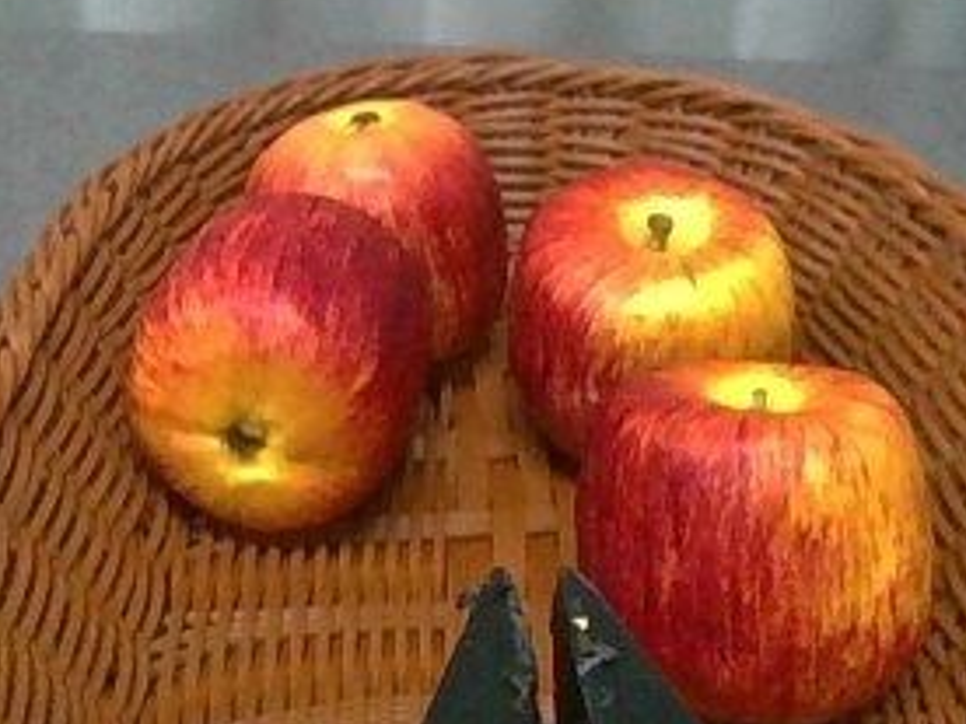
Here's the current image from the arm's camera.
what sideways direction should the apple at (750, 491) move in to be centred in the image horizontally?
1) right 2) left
2)
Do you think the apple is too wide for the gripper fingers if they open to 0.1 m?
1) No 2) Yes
1)
